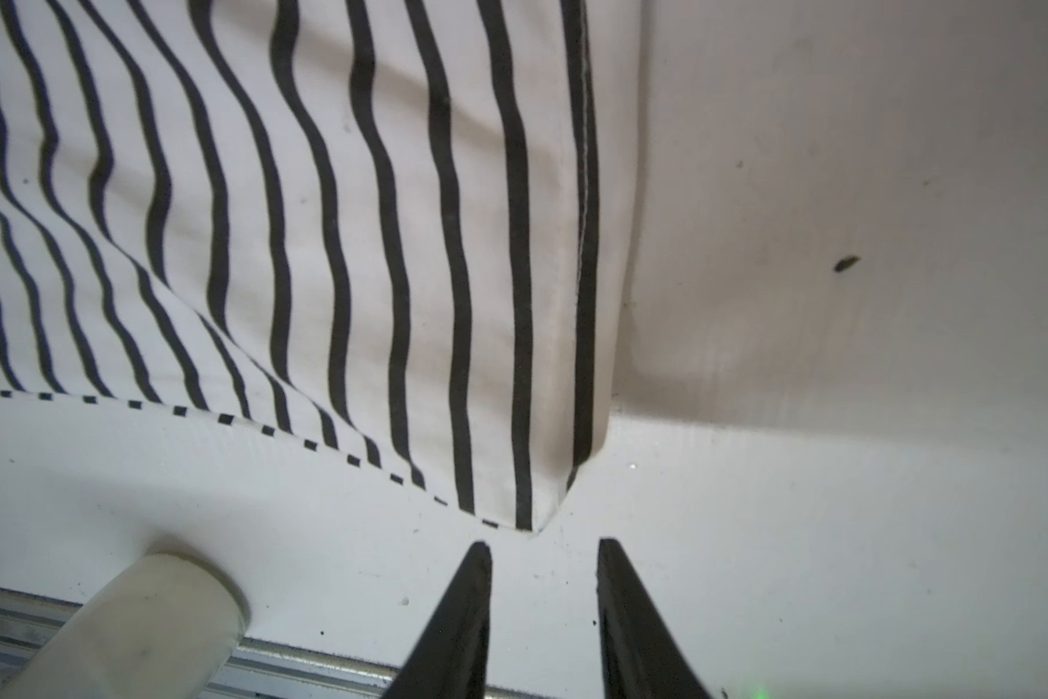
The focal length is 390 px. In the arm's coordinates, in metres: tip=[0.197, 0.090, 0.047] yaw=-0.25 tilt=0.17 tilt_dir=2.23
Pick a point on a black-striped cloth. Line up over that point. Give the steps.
Black-striped cloth: at (303, 207)
Spot straight below the gripper: (553, 461)
Offset right in the picture ≈ -0.072 m
Offset up in the picture ≈ 0.075 m
Picture right, in the arm's axes = (cos(yaw), sin(yaw)) = (cos(-0.25), sin(-0.25)) = (0.969, -0.247)
Picture up, in the arm's axes = (-sin(yaw), cos(yaw)) = (0.247, 0.969)
Move = offset right × picture right + offset up × picture up = -0.072 × (0.969, -0.247) + 0.075 × (0.247, 0.969) = (-0.051, 0.090) m
Target = tip + move = (0.197, 0.090) + (-0.051, 0.090) = (0.146, 0.180) m
Length of the move = √((-0.051)² + 0.090²) = 0.103 m
Lined up before the move (within 0.02 m)? 0.103 ≥ 0.02, so no
